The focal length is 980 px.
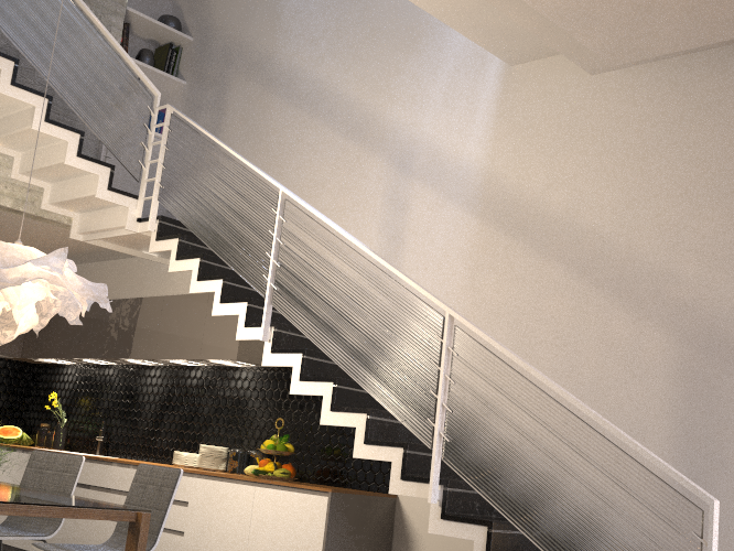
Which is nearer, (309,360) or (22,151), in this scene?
(309,360)

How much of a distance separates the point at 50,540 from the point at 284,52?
14.7 feet

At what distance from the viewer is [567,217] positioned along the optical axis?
19.4 ft

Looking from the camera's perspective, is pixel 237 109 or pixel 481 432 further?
pixel 237 109

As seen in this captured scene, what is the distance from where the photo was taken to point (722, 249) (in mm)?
5206

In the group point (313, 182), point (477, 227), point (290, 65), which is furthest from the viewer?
point (290, 65)

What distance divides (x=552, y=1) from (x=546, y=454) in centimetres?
224

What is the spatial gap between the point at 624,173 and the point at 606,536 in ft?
7.55

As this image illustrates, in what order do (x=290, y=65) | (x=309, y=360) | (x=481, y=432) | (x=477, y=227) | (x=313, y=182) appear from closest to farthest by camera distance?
(x=481, y=432)
(x=309, y=360)
(x=477, y=227)
(x=313, y=182)
(x=290, y=65)

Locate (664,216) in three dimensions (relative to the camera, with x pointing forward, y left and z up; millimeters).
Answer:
(5482, -1662, 330)

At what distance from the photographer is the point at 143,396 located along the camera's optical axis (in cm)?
849

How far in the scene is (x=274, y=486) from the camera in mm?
6284

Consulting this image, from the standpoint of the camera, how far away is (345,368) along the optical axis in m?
5.58

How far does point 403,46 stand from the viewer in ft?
23.7

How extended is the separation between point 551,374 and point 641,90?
175 centimetres

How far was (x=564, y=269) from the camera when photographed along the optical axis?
5851 mm

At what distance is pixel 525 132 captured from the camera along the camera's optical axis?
6.28 m

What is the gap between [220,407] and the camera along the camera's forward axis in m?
7.73

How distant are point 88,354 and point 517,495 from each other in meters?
5.11

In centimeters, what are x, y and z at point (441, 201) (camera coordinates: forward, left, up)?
(665, -51, 51)

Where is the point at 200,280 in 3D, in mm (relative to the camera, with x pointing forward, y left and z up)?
(6796, 1165, -35)

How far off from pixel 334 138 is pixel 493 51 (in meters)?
1.69

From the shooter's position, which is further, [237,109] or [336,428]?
[237,109]
